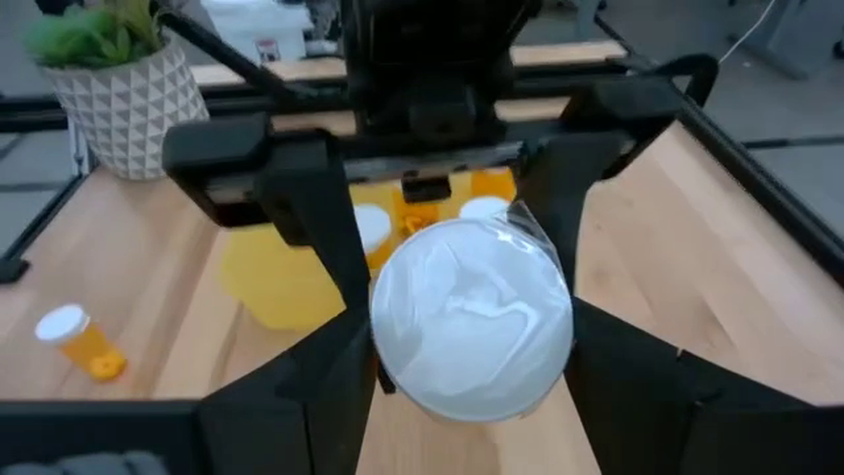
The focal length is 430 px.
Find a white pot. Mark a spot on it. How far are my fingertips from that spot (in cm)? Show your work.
Where the fingertips would meet: at (465, 312), depth ≈ 10.9 cm
White pot: at (124, 100), depth ≈ 41.6 cm
Ahead = object depth - fingertip depth = 41.6 - 10.9 = 30.7 cm
Right of the fingertips ≈ -30.6 cm
Down from the fingertips ≈ -15.5 cm
Straight-line distance = √(ahead² + right² + down²) = √(30.7² + (-30.6)² + (-15.5)²) = 46.0 cm
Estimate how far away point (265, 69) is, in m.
0.542
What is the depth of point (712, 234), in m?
0.391
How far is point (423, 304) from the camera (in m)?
0.094
